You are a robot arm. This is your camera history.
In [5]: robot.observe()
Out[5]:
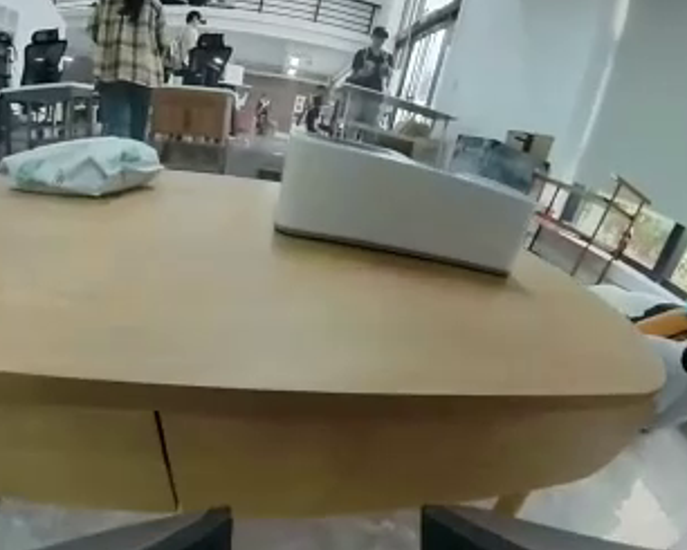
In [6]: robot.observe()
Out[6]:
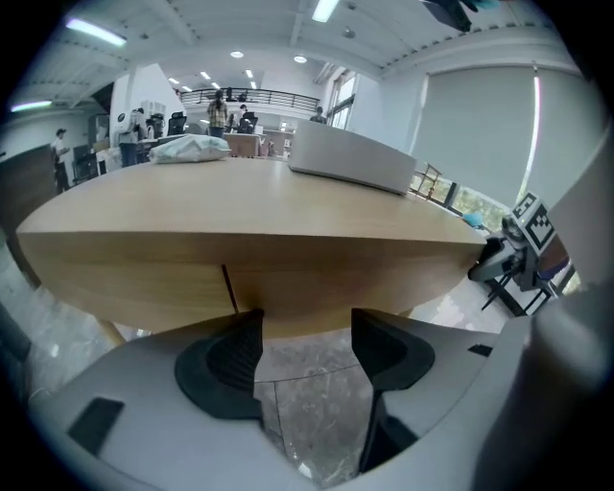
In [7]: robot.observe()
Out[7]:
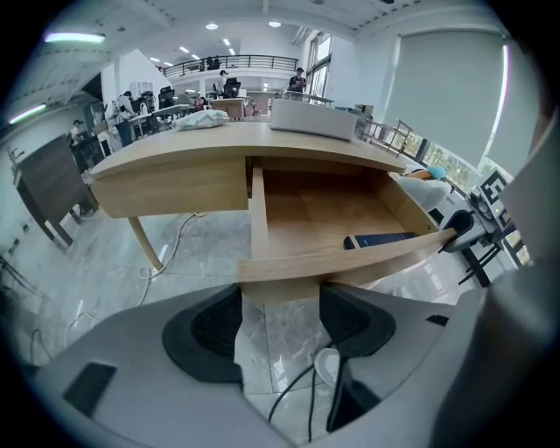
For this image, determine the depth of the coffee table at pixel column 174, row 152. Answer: 15.7 cm
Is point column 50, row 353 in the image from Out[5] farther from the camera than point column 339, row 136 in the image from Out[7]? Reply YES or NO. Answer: NO
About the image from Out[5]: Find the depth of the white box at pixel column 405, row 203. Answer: 31.1 cm
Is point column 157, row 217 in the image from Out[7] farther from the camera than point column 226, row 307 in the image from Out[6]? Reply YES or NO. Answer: YES
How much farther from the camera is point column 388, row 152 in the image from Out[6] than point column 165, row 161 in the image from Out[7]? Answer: 6.2 cm
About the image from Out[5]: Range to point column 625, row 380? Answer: 20.7 cm
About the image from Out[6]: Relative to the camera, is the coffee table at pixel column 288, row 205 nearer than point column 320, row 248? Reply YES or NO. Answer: NO
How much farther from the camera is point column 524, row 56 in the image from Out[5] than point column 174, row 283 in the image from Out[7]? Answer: 236.8 cm
